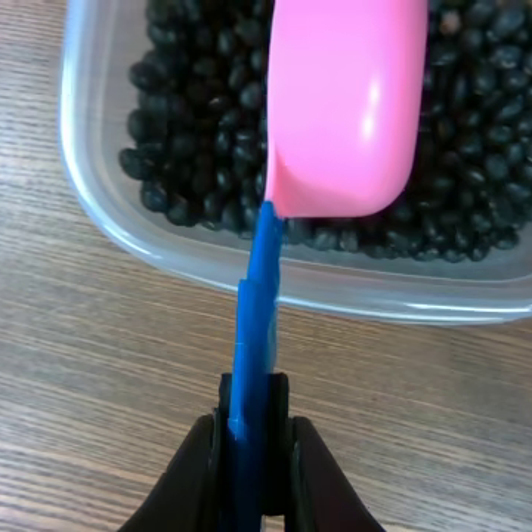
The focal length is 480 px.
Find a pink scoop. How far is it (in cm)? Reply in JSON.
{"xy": [348, 43], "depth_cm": 11.6}
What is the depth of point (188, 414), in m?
0.21
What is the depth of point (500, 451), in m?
0.20
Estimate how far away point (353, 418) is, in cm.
20.2
